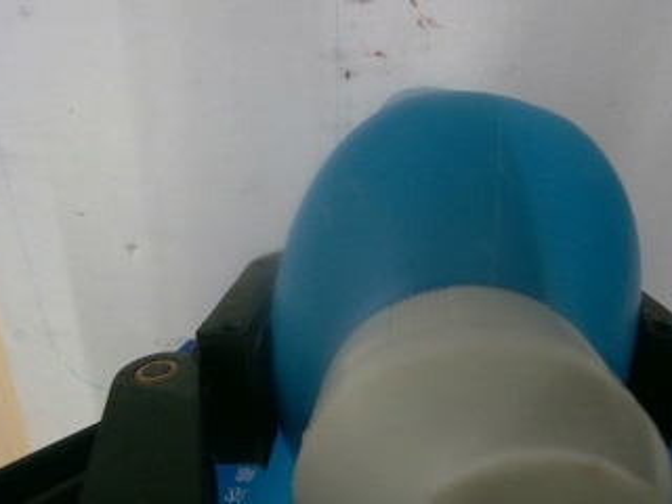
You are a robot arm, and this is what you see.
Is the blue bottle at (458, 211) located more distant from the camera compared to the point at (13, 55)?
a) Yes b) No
b
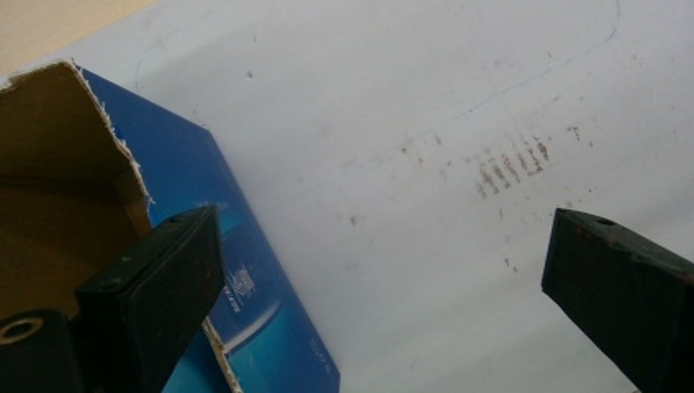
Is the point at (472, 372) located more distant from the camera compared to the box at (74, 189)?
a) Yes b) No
a
